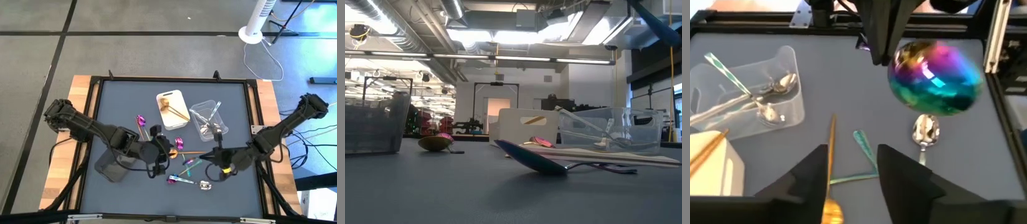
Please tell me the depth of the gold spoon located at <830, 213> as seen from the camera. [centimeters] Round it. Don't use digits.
thirty centimetres
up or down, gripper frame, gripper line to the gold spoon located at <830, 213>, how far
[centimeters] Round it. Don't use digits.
eighteen centimetres down
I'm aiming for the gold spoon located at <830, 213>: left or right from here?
left
